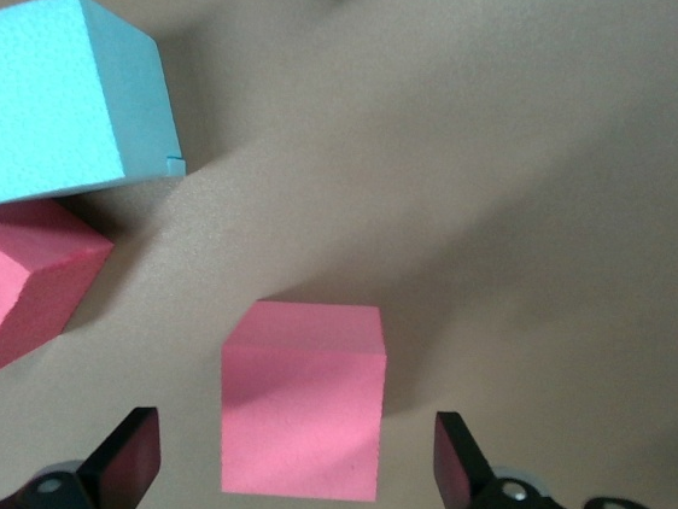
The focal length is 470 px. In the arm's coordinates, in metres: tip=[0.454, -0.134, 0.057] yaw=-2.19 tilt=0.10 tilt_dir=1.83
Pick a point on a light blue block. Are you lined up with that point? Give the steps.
Light blue block: pixel (53, 105)
Going straight down, the gripper lands at: (300, 424)
Error right in the picture ≈ -0.077 m
Error up in the picture ≈ 0.115 m
Picture right, in the arm's axes = (cos(yaw), sin(yaw)) = (cos(-2.19), sin(-2.19)) = (-0.580, -0.814)
Picture up, in the arm's axes = (-sin(yaw), cos(yaw)) = (0.814, -0.580)
Move = error right × picture right + error up × picture up = -0.077 × (-0.580, -0.814) + 0.115 × (0.814, -0.580) = (0.138, -0.004) m
Goal = tip + move = (0.454, -0.134) + (0.138, -0.004) = (0.592, -0.138) m
Distance to move = √(0.138² + (-0.004)²) = 0.138 m
Lined up (within 0.02 m)? 0.138 ≥ 0.02, so no
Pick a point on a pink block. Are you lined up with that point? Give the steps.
Pink block: pixel (303, 364)
Going straight down, the gripper lands at: (300, 424)
Error right in the picture ≈ 0.002 m
Error up in the picture ≈ 0.023 m
Picture right, in the arm's axes = (cos(yaw), sin(yaw)) = (cos(-2.19), sin(-2.19)) = (-0.580, -0.814)
Picture up, in the arm's axes = (-sin(yaw), cos(yaw)) = (0.814, -0.580)
Move = error right × picture right + error up × picture up = 0.002 × (-0.580, -0.814) + 0.023 × (0.814, -0.580) = (0.018, -0.015) m
Goal = tip + move = (0.454, -0.134) + (0.018, -0.015) = (0.472, -0.149) m
Distance to move = √(0.018² + (-0.015)²) = 0.023 m
Lined up (within 0.02 m)? 0.023 ≥ 0.02, so no
